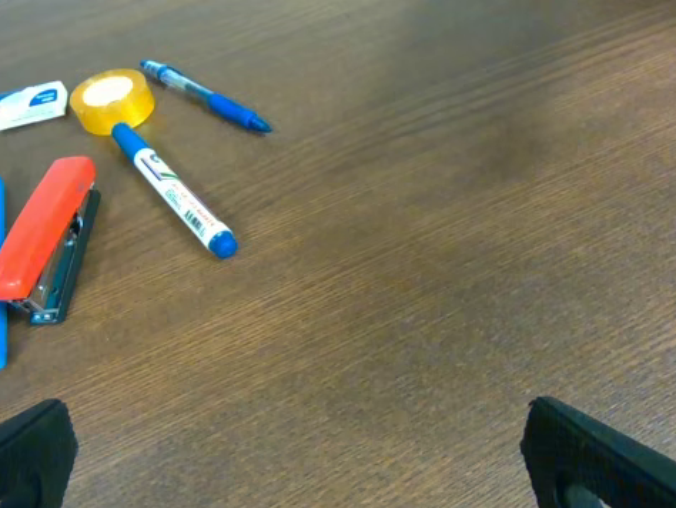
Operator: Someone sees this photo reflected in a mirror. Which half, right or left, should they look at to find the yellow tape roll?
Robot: Right
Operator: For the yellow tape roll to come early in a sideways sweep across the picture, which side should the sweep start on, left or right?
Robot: Left
